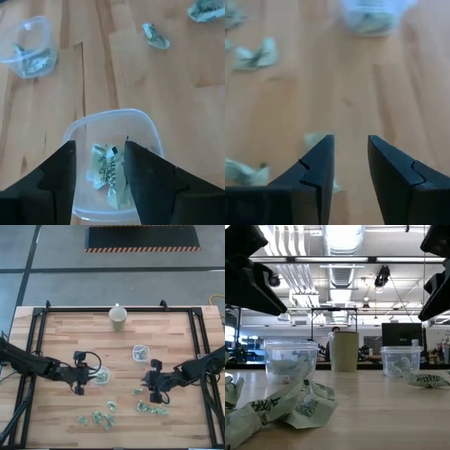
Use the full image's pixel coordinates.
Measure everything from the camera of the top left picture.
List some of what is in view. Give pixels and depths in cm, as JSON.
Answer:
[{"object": "bin", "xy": [96, 132], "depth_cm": 24.2}]

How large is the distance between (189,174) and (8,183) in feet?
0.756

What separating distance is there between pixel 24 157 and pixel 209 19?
30.3cm

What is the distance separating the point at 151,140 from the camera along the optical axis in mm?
221

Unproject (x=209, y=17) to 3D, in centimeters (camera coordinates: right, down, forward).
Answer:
(12.3, -12.2, 28.0)

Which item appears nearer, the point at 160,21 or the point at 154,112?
the point at 154,112

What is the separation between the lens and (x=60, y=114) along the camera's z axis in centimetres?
26.8

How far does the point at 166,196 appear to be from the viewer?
66mm

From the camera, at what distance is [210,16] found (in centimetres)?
27.9

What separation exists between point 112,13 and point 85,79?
0.482 ft

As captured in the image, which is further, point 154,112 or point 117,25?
point 117,25

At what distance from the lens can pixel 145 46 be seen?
298mm

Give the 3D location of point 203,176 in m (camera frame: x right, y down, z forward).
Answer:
(0.081, 0.058, 0.194)

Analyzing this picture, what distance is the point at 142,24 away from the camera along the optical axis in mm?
323

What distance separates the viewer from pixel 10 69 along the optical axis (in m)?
0.349

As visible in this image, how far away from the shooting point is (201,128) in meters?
0.218

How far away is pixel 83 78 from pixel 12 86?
130mm
